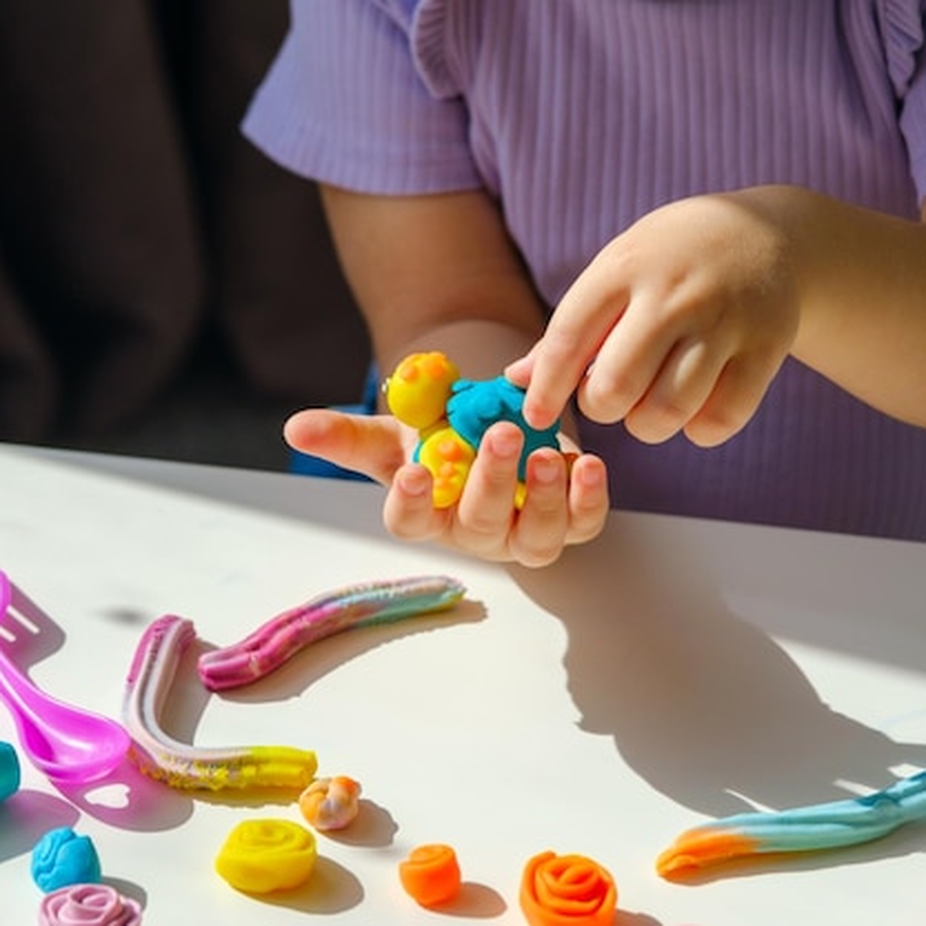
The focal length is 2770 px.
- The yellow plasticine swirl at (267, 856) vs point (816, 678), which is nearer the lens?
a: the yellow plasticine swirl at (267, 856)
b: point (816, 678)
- a
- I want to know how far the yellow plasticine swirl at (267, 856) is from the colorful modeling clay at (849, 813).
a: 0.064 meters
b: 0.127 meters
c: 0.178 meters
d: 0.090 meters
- c
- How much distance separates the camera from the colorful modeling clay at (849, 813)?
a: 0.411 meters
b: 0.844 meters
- b
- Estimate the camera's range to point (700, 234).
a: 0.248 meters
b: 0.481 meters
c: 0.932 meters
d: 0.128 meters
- c
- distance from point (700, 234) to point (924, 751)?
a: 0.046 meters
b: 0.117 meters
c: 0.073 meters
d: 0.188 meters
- d
